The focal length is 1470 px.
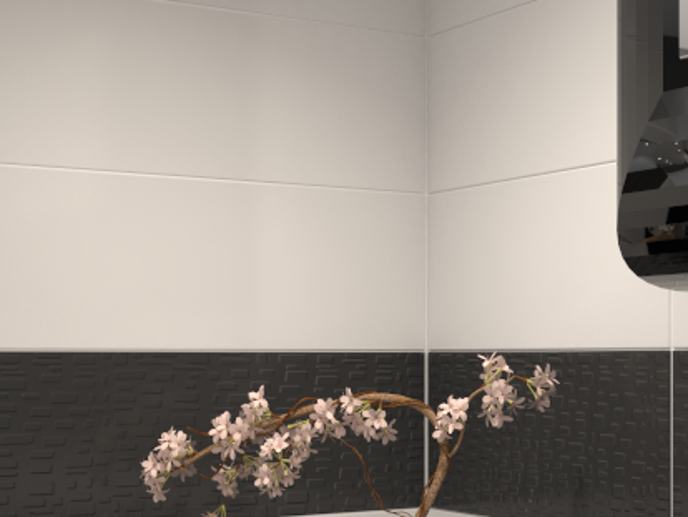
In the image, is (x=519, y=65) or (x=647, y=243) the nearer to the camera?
(x=647, y=243)

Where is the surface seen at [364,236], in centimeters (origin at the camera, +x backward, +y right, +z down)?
(-257, 4, -4)

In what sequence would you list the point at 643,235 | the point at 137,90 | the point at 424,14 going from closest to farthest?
the point at 643,235 → the point at 137,90 → the point at 424,14

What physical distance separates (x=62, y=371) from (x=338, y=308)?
0.50 metres

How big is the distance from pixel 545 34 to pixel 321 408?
696 millimetres

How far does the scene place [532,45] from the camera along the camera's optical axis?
238cm

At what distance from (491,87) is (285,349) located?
559 mm

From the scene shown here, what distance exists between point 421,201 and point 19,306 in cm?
75

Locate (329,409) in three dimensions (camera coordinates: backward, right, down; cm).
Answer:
(-220, -2, 23)

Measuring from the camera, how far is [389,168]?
2.60m

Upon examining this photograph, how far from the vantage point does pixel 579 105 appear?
2.27 m

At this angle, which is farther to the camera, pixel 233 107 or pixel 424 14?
pixel 424 14

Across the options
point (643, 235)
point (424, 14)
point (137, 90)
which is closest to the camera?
point (643, 235)

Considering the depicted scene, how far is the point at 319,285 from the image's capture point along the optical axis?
252cm

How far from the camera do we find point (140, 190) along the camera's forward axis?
2372 millimetres

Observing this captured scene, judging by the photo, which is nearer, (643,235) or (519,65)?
(643,235)

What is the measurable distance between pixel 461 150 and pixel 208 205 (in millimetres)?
451

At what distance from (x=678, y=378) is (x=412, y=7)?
93 cm

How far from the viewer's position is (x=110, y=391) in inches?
91.6

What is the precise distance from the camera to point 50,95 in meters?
2.31

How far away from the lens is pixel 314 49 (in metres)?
2.54

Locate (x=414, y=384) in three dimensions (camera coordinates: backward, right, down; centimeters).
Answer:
(-260, 13, 22)

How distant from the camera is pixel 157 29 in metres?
2.40
